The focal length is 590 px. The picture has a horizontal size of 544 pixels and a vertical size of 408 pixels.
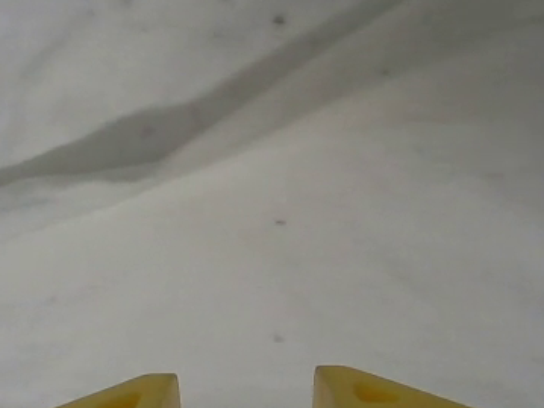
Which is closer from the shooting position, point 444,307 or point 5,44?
point 444,307

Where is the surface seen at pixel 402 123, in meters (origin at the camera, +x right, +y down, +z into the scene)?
(0.032, -0.020, 0.148)

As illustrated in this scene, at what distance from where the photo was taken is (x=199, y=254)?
18.3 centimetres

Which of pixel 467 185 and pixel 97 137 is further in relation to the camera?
pixel 97 137

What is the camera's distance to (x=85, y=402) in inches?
3.16

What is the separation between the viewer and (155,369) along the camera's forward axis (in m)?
0.204

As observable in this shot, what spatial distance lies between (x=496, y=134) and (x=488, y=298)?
0.042 metres

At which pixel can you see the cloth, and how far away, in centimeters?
(253, 234), 17.4 centimeters

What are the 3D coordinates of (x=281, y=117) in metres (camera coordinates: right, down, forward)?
(0.002, -0.023, 0.159)

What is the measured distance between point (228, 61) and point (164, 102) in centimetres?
2.5

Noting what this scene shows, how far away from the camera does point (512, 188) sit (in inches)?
5.60

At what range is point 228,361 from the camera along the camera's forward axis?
191mm

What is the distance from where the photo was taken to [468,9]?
5.28 inches

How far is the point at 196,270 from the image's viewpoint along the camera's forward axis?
18.5 centimetres

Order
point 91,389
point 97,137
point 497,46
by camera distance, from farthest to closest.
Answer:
point 91,389 → point 97,137 → point 497,46

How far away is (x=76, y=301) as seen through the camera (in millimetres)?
210

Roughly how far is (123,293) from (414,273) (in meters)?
0.098

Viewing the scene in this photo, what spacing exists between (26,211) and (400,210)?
0.432ft
